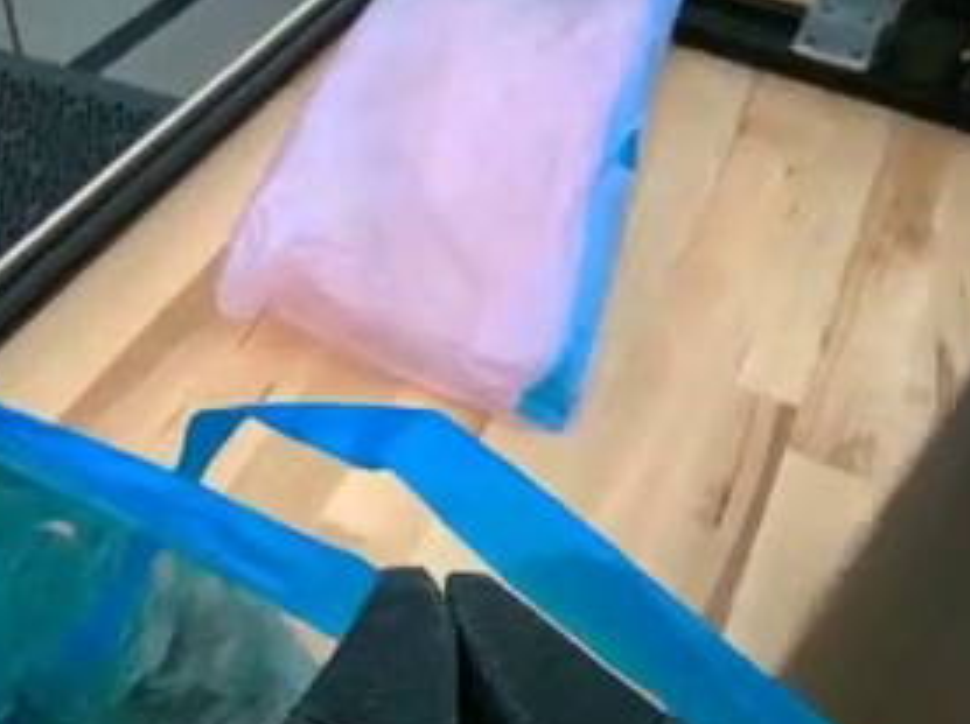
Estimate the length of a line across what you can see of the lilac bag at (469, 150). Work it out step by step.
Real span ≈ 18.5 cm
Endpoints: (314, 99), (626, 203)
Span in the image = √((626 - 314)² + (203 - 99)²) = 329 px
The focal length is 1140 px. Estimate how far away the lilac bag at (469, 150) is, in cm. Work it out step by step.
Distance from the camera = focal length × real span / span in the image = 1140 × 18.5 / 329 = 64.1 cm
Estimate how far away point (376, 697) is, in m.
0.077
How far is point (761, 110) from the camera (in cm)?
74.3
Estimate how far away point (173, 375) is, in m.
0.557
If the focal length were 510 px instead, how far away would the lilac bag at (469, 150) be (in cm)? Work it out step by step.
Distance from the camera = focal length × real span / span in the image = 510 × 18.5 / 329 = 28.7 cm
